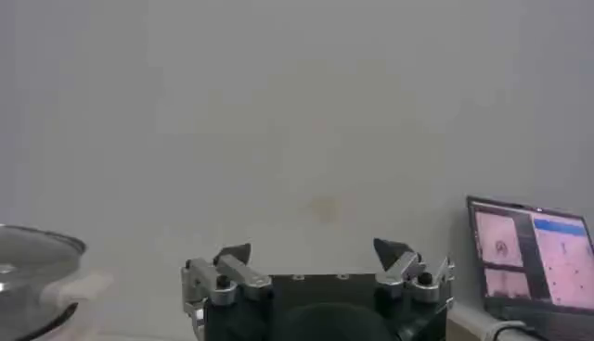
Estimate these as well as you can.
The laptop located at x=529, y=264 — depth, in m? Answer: roughly 0.675 metres
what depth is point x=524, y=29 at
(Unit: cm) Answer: roughly 78.3 centimetres
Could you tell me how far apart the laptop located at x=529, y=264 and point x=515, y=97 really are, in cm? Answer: roughly 41.8 centimetres
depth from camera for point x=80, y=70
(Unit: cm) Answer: roughly 63.4 centimetres
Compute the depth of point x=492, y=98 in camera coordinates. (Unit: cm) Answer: roughly 76.5 centimetres
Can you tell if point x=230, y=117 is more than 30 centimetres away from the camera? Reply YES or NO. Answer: YES
